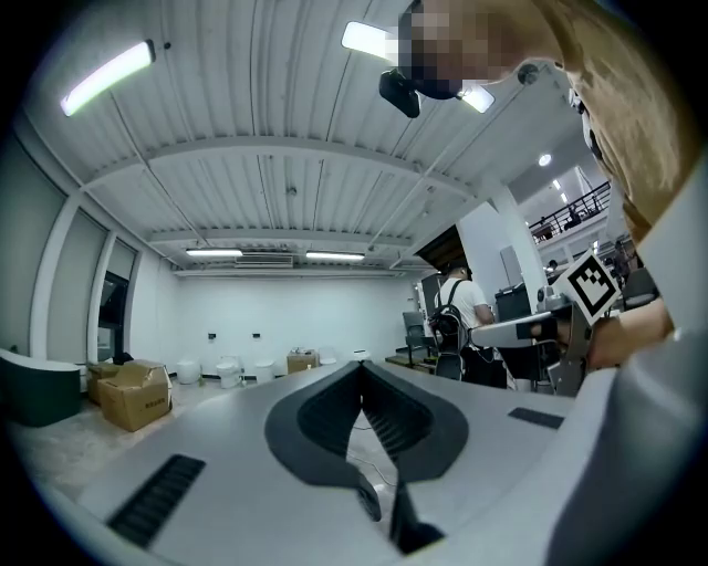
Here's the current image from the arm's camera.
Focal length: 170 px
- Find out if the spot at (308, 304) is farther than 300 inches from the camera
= no
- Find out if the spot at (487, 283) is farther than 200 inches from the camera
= no
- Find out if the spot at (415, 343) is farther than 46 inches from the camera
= yes
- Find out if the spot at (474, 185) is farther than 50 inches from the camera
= yes
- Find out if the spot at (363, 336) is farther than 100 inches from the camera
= yes
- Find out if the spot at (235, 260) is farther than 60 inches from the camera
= yes
